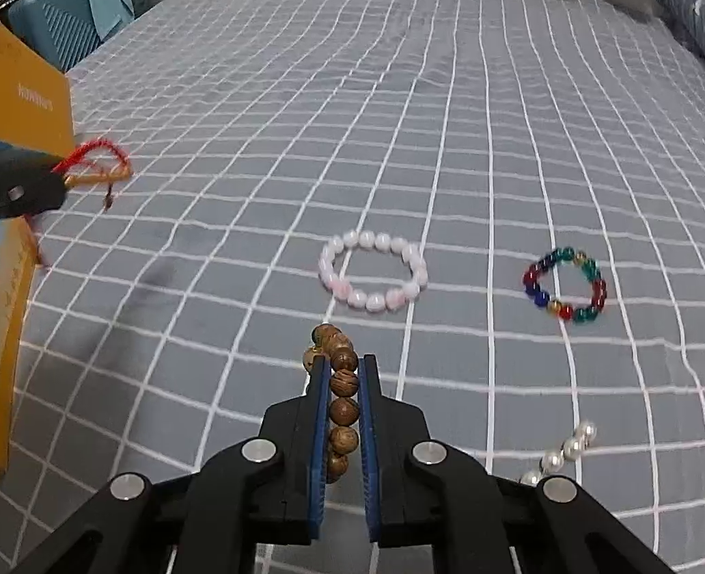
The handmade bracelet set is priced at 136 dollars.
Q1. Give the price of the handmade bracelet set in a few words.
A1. 136 dollars

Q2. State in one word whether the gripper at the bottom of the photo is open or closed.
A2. Closed

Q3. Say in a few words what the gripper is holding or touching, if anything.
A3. A brown beaded bracelet

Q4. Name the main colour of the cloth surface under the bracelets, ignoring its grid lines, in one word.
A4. Grey

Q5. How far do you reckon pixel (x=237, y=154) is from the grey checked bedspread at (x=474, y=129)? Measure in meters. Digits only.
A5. 0.257

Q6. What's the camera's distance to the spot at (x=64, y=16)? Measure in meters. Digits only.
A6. 0.697

